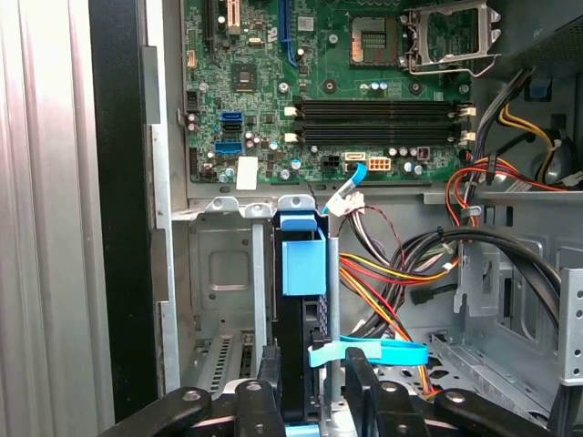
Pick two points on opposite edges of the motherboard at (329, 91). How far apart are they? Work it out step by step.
Actual size ≈ 24.1 cm
Edges: (186, 91), (469, 91)
Size in the image = 469 − 186 = 283 px
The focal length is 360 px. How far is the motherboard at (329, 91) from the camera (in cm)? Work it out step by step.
Depth = focal length × actual size ÷ size in the image = 360 × 24.1 ÷ 283 = 30.7 cm
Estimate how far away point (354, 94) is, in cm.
30.6
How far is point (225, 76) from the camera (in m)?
0.296
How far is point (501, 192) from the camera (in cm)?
27.1
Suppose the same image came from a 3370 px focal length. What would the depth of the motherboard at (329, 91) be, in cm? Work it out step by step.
Depth = focal length × actual size ÷ size in the image = 3370 × 24.1 ÷ 283 = 287.0 cm
